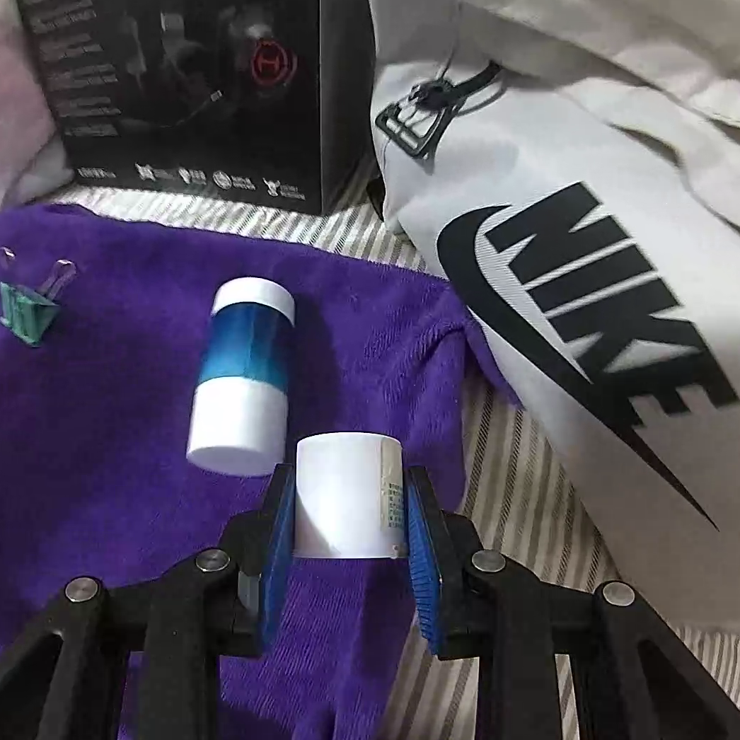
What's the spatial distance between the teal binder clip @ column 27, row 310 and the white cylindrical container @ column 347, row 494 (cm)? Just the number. 20
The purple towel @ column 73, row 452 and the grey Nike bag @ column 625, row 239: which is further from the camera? purple towel
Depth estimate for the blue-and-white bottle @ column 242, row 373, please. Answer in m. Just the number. 0.15
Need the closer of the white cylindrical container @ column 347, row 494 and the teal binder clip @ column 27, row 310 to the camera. white cylindrical container
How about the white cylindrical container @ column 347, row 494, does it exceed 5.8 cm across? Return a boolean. False
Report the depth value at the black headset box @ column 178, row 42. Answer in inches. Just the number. 7
